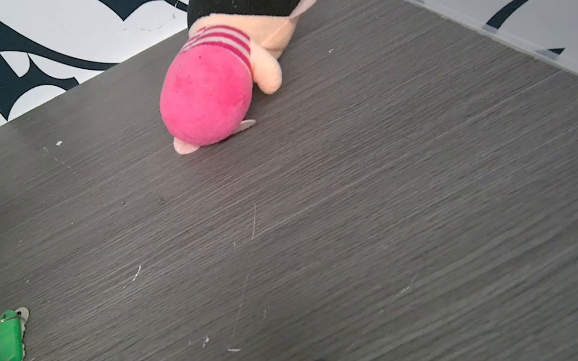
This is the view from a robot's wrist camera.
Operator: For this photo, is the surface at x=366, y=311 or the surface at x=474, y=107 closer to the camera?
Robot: the surface at x=366, y=311
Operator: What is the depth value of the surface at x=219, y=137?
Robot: about 258 millimetres
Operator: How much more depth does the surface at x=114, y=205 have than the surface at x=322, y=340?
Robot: about 74 millimetres
